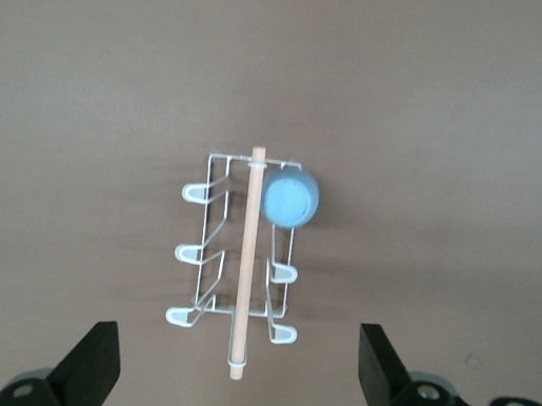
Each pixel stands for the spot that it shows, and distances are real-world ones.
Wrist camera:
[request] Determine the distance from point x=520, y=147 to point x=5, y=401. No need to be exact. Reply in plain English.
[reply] approx 27 inches
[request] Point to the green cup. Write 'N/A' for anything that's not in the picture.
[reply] N/A
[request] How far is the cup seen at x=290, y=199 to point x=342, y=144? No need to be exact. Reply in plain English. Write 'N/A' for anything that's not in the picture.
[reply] Straight line: 8 inches.
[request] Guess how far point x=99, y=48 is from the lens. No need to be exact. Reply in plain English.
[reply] Somewhere near 22 inches.
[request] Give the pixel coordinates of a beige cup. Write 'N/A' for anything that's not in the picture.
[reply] N/A
